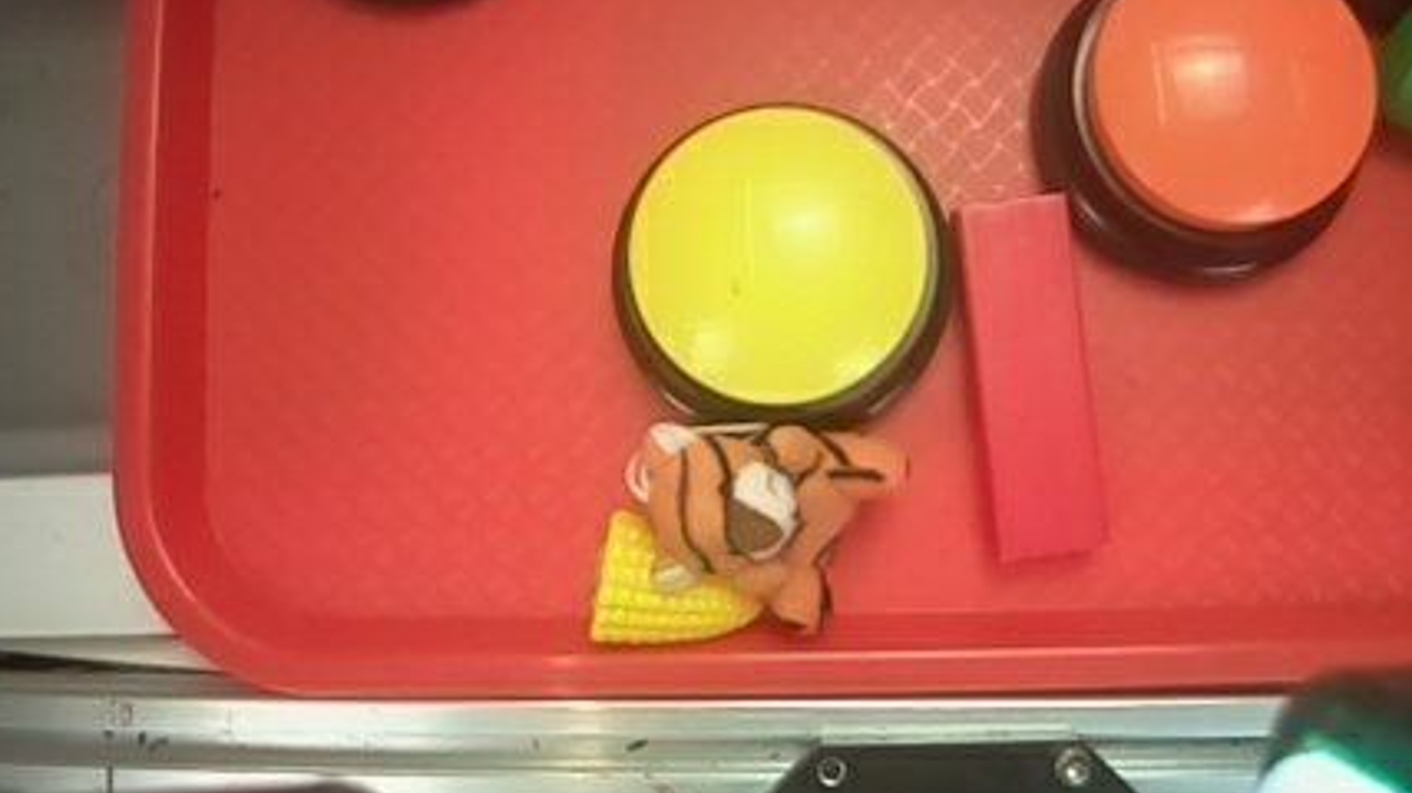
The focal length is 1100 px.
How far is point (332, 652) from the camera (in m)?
0.268
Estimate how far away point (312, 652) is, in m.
0.267
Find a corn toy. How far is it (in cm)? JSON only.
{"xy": [649, 593], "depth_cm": 26.2}
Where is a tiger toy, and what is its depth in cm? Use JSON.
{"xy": [765, 510], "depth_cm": 25.2}
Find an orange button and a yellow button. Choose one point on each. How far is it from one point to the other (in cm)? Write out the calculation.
Orange button: at (1225, 84), depth ≈ 26.2 cm
Yellow button: at (778, 256), depth ≈ 25.5 cm
Gap across the image ≈ 11.6 cm
Depth gap = 26.2 − 25.5 = 0.7 cm
Total distance = √(gap across the image² + depth gap²) = √(11.6² + 0.7²) = 11.6 cm
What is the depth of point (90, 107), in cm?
29.0
